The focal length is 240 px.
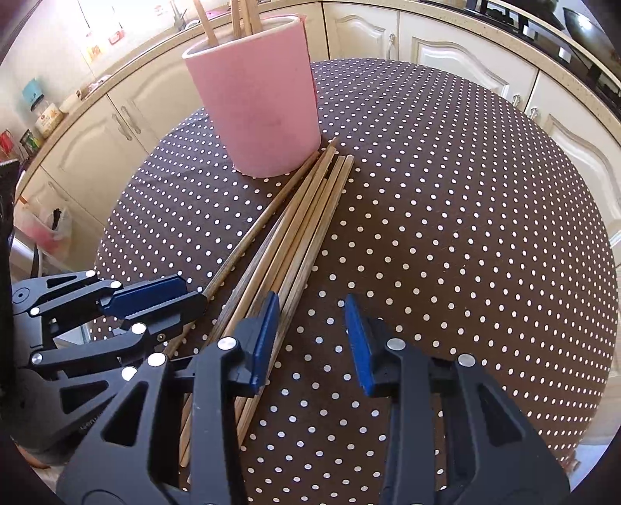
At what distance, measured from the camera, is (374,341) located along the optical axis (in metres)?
0.080

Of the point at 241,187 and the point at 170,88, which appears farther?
the point at 170,88

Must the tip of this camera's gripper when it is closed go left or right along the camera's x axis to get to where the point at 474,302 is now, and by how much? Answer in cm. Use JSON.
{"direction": "right", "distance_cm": 9.4}

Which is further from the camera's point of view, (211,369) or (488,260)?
(488,260)

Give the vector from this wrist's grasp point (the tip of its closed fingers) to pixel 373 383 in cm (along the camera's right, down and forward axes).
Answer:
(1.8, 0.8, -6.6)

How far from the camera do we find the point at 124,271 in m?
0.157

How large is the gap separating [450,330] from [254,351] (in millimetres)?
103

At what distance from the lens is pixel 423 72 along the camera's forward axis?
0.248 m

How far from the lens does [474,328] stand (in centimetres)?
10.6

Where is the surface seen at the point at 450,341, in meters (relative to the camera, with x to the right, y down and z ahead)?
(0.076, 0.056, 0.106)

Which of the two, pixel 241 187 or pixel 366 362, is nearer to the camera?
pixel 366 362

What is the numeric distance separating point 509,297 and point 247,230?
180mm

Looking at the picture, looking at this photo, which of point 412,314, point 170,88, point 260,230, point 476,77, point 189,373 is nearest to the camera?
point 189,373

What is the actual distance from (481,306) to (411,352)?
0.258 feet

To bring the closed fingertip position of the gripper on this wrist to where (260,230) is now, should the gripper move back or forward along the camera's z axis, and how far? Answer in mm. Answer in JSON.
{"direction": "forward", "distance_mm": 28}

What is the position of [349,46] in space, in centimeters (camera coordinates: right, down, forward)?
(14.8, -77.3, 72.0)

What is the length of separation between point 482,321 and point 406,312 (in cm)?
5.0

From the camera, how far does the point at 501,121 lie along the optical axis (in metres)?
0.188

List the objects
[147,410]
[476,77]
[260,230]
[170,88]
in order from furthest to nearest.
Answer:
[170,88], [476,77], [260,230], [147,410]

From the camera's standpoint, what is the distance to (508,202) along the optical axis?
0.141 meters

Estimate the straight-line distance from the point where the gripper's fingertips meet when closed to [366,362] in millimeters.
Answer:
60

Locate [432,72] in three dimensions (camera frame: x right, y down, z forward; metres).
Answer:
(0.173, -0.239, 0.248)

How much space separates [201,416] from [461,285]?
141mm

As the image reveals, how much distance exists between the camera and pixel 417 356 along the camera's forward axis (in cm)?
6.7

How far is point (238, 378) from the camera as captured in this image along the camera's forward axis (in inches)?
2.46

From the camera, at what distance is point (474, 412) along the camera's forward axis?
0.042m

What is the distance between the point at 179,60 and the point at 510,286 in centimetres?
91.5
